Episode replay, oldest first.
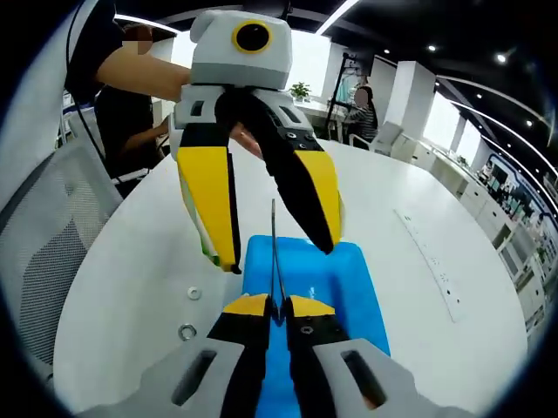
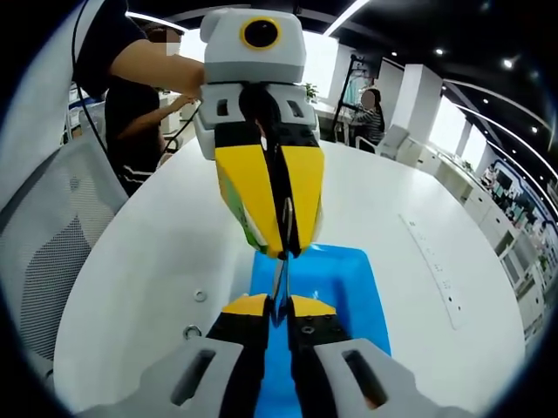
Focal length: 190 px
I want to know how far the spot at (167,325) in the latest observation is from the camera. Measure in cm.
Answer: The distance between the lens and the spot at (167,325) in the latest observation is 13.6 centimetres.
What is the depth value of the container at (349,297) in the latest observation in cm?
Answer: Measured from the camera, the container at (349,297) in the latest observation is 18.9 centimetres away.
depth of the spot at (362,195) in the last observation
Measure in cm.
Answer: In camera coordinates, the spot at (362,195) in the last observation has a depth of 40.1 centimetres.
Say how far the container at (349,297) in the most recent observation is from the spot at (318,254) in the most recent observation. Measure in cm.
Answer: The direct distance between the container at (349,297) in the most recent observation and the spot at (318,254) in the most recent observation works out to 6.7 centimetres.
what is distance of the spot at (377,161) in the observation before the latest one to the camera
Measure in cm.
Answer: The spot at (377,161) in the observation before the latest one is at a depth of 64.5 centimetres.
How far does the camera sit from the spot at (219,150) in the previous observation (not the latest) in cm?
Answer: Looking through the camera, the spot at (219,150) in the previous observation (not the latest) is about 7.1 centimetres away.
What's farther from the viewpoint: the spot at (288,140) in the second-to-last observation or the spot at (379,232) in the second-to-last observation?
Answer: Comparing the spot at (288,140) in the second-to-last observation with the spot at (379,232) in the second-to-last observation, the object at greater depth is the spot at (379,232) in the second-to-last observation.
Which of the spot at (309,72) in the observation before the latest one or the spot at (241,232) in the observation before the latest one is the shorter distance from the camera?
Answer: Depth-wise, of the spot at (309,72) in the observation before the latest one and the spot at (241,232) in the observation before the latest one, the nearer is the spot at (241,232) in the observation before the latest one.
